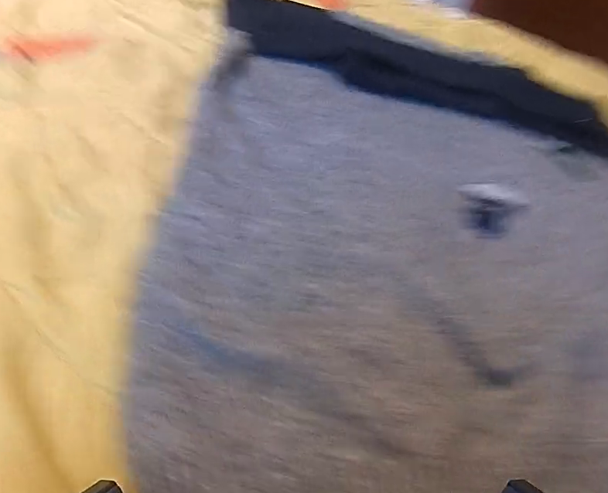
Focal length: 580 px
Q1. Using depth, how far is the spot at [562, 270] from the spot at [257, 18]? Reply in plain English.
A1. Measured point to point, the spot at [562, 270] and the spot at [257, 18] are 31 cm apart.

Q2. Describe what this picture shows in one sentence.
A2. A blurry close view of a grey piece of fabric with a dark band along its top edge, lying on a wrinkled yellow cloth, with two dark gripper tips at the bottom of the frame.

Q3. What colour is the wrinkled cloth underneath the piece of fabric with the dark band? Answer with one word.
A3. Yellow

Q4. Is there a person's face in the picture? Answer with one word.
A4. No

